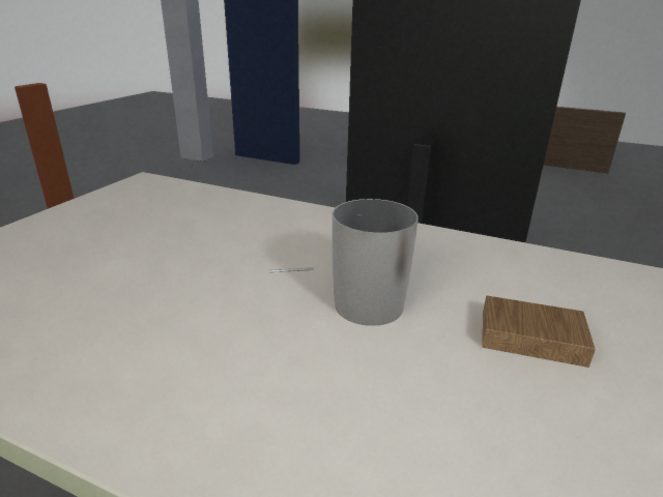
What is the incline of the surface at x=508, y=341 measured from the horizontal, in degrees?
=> 90
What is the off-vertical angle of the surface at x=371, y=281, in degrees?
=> 3
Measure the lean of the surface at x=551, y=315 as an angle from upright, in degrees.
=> 90
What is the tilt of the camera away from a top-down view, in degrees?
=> 63
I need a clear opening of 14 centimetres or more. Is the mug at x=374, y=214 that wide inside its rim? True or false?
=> False
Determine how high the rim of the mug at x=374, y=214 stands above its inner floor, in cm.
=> 10
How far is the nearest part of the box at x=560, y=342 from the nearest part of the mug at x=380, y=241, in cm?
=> 8
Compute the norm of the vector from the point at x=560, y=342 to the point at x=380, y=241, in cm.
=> 18
